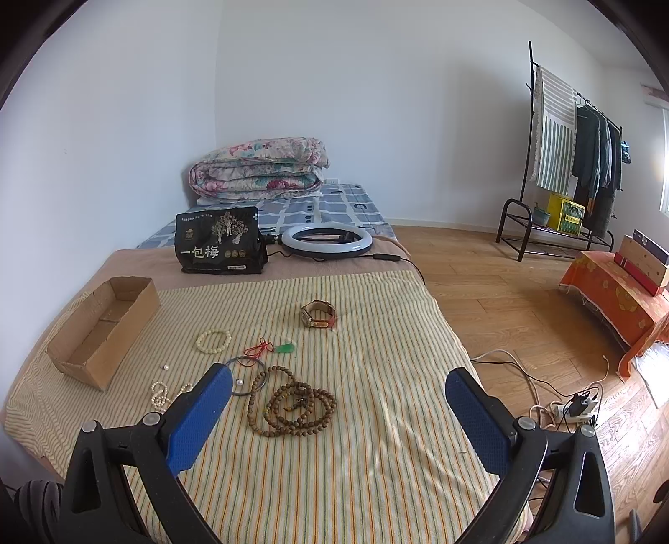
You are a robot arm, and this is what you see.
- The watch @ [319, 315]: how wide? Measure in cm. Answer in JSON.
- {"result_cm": 6.4}
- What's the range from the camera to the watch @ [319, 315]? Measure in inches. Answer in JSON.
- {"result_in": 18.0}
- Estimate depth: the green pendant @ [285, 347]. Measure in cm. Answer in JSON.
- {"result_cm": 38.4}
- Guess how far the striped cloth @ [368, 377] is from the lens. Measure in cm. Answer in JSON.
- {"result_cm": 34.5}
